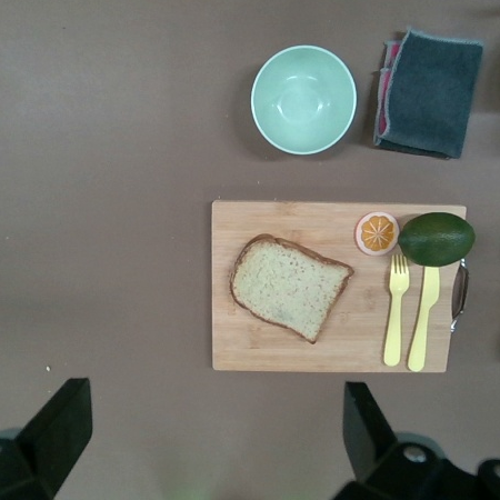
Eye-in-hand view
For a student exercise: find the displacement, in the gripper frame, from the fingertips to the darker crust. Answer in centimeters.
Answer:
right: 3.4, then up: 1.1, then forward: 39.1
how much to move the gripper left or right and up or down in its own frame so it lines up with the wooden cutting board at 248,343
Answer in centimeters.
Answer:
right: 1.3, then down: 14.0
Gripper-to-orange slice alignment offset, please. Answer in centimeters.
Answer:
right: 17.8, then up: 2.0
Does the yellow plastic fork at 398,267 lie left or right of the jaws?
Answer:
right
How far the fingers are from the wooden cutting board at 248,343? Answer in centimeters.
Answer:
44.2
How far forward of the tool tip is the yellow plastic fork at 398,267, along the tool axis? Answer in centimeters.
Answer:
39.5
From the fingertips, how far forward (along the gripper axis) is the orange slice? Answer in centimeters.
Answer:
39.4
